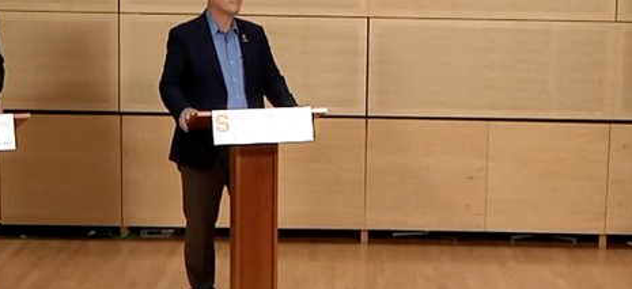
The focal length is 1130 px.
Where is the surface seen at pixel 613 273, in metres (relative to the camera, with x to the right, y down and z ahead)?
(1.65, 0.71, 6.17)

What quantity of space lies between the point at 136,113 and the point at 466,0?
2.07m

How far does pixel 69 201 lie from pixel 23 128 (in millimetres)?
514

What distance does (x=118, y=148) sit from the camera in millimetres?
6829

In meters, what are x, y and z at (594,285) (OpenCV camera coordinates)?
(1.47, 0.75, 5.90)

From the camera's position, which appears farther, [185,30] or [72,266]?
[72,266]

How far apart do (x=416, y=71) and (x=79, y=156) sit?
2.08 m

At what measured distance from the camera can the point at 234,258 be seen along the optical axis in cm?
474

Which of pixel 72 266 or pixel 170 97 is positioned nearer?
pixel 170 97

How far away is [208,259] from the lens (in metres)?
5.15

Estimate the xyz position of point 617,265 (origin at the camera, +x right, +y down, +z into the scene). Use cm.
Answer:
(172, 69, 636)

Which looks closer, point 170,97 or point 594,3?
point 170,97

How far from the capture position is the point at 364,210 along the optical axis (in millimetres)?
6848

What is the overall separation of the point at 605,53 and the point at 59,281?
3.37 meters

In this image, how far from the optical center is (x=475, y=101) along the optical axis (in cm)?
673

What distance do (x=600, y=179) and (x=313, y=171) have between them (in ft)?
5.69

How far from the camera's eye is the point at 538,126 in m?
6.74

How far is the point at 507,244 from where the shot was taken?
22.4 ft

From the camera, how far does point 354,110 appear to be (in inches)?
266

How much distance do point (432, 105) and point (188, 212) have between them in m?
2.14

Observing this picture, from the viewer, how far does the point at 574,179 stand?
6.77 metres
